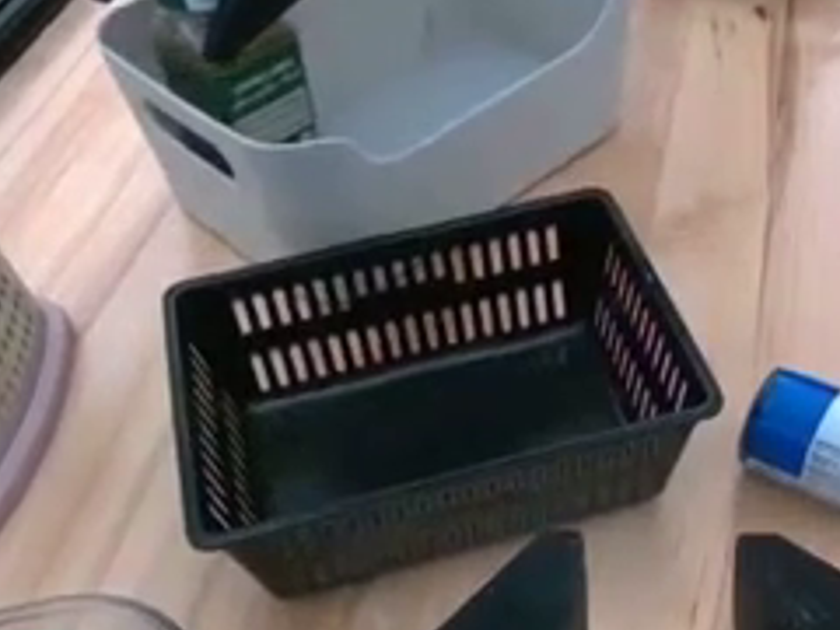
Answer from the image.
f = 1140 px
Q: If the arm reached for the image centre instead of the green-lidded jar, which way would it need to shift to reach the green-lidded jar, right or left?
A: left
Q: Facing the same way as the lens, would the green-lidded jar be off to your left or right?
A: left
